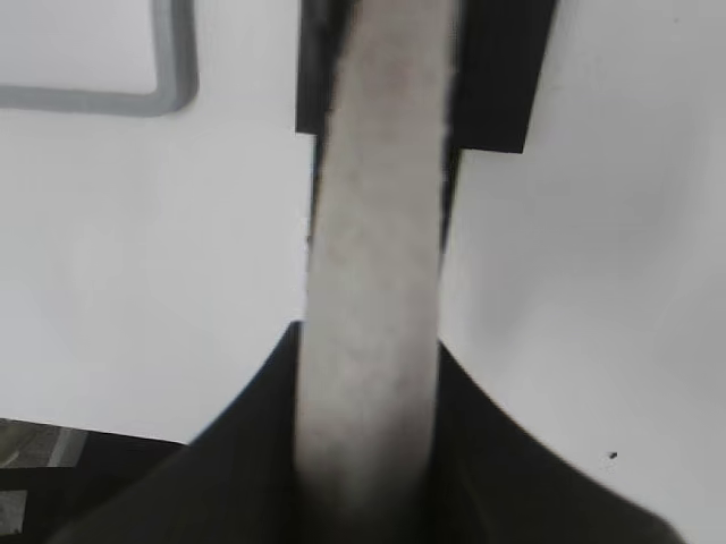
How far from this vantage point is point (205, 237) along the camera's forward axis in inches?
8.47

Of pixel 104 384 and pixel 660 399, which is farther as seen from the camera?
pixel 104 384

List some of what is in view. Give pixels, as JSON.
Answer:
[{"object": "pale knife handle", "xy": [374, 227]}]

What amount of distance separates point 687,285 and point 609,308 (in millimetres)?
27

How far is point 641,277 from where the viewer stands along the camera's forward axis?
0.662 feet

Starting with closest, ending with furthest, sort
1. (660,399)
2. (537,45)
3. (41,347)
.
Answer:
(537,45)
(660,399)
(41,347)

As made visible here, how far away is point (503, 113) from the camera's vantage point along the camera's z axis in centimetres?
17.8

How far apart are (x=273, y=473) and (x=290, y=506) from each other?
0.56 inches

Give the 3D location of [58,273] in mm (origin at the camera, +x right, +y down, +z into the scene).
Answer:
(-127, 9, 231)

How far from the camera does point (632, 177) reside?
0.608 feet

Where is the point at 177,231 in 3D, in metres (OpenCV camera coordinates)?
(-0.073, -0.007, 0.215)

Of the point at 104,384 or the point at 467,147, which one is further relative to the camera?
the point at 104,384

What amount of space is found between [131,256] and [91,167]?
3.8 cm

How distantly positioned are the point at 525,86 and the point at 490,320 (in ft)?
0.295

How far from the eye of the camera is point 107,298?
0.234 m

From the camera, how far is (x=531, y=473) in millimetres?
67

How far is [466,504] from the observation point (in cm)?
6.1

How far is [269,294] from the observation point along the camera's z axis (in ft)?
0.735
